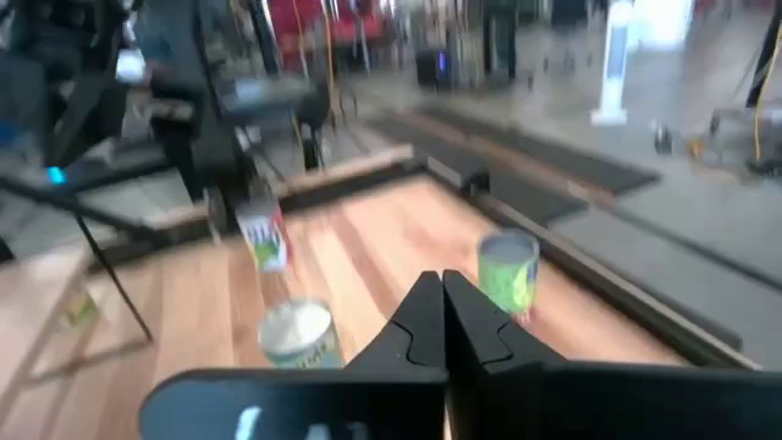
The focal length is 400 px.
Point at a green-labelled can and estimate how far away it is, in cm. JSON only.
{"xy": [508, 249], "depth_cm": 42.6}
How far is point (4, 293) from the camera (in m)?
0.360
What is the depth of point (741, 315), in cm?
153.0
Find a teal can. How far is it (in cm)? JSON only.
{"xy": [297, 330], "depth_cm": 33.9}
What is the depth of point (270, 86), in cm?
123.8
